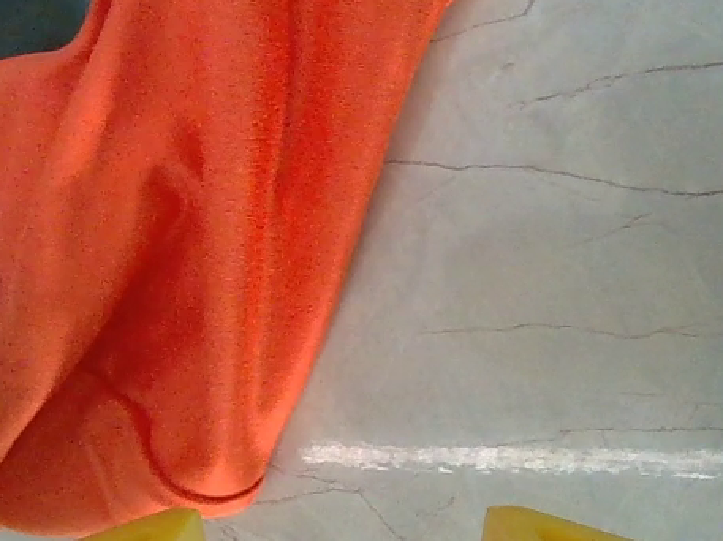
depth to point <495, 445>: 132 mm
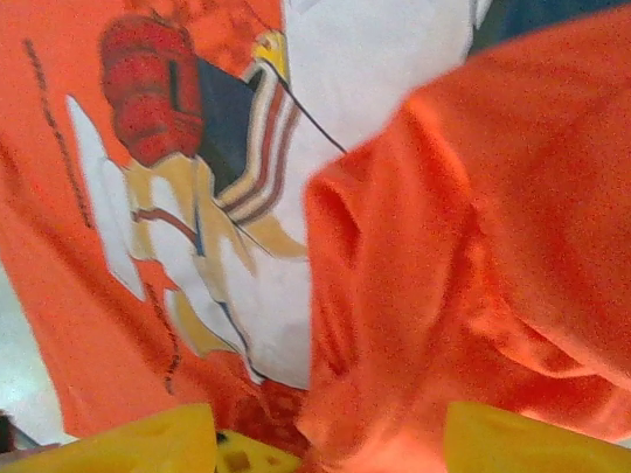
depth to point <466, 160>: 118 mm
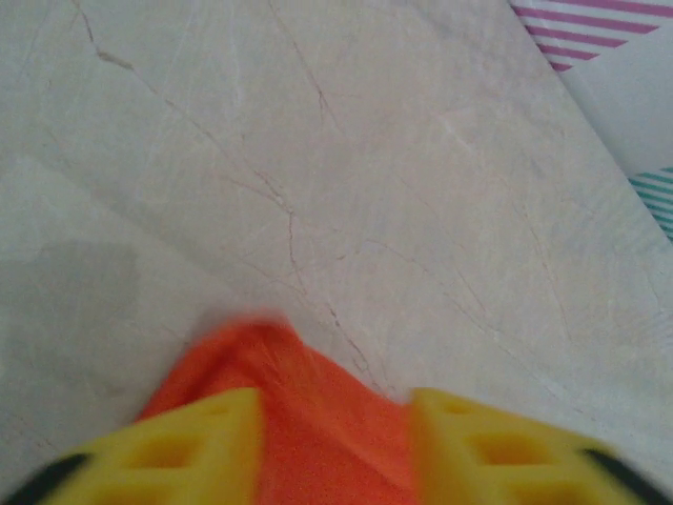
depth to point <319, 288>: 137 mm
